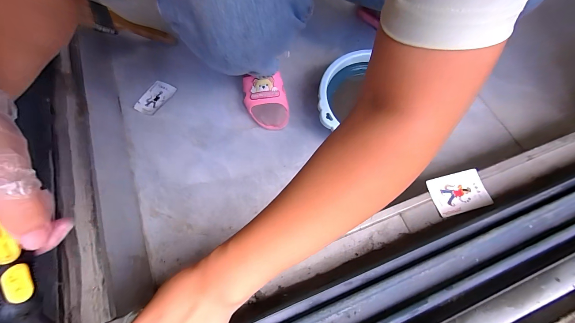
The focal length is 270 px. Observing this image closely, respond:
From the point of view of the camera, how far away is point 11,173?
14.6 cm

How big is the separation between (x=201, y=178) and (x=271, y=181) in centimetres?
13.7

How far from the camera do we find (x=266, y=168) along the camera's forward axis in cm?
52.9

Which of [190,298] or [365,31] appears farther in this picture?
[365,31]

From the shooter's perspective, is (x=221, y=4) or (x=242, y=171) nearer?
(x=221, y=4)

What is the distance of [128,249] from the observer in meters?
0.407

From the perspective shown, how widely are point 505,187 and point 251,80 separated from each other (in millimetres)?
486

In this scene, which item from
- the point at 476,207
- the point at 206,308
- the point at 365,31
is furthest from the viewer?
the point at 365,31

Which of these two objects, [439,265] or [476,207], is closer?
[439,265]

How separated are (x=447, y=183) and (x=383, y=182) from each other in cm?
27.5

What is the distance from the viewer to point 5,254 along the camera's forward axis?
151 mm

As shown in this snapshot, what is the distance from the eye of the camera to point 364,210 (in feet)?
0.637

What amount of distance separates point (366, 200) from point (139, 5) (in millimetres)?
856

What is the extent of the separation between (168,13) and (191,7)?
4.0 cm

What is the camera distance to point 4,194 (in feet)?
0.476

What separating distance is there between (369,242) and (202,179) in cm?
32.7

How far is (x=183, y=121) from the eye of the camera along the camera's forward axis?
1.872ft

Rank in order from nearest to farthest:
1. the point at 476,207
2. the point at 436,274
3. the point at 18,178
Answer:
1. the point at 18,178
2. the point at 436,274
3. the point at 476,207

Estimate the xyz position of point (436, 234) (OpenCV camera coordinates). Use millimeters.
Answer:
(198, 97, 354)

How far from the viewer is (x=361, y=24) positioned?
0.685 metres

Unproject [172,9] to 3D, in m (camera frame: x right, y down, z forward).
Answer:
(-0.111, -0.146, 0.256)

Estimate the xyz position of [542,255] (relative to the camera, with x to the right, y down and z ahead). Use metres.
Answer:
(0.307, 0.113, 0.320)

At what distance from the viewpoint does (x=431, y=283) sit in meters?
0.304
